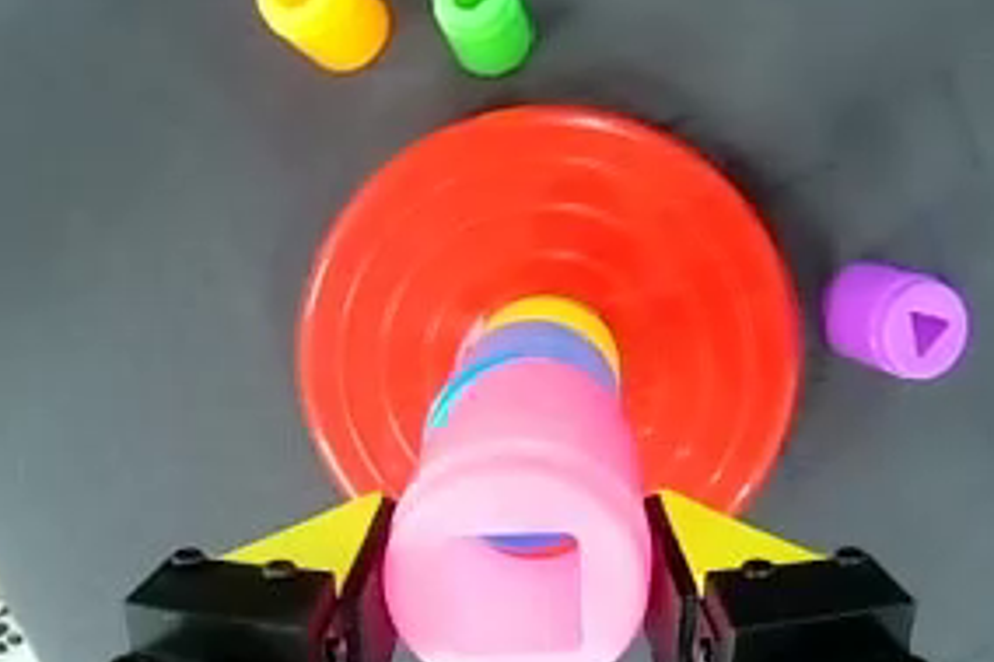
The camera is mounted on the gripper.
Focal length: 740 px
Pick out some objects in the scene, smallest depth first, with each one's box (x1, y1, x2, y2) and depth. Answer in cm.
- purple plastic cup: [822, 263, 970, 382], 20.4 cm
- red plate: [298, 105, 802, 511], 23.3 cm

